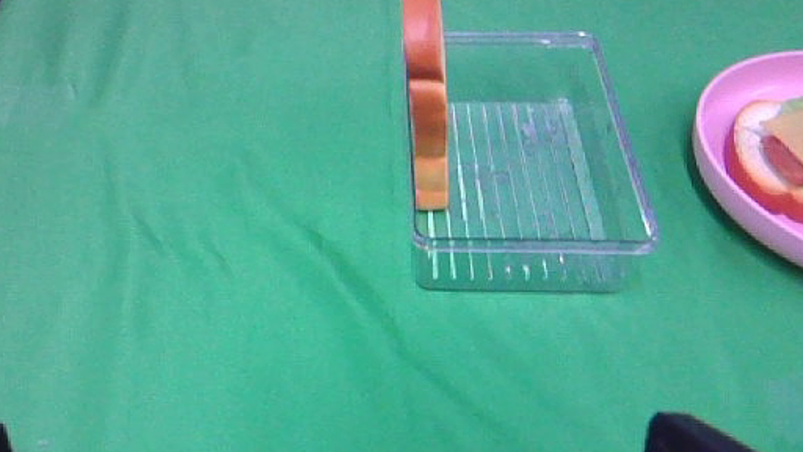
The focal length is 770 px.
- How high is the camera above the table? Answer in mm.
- It's 366 millimeters up.
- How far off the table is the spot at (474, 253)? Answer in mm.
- Its height is 24 millimeters.
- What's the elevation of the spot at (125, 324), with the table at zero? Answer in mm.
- It's 0 millimeters up.
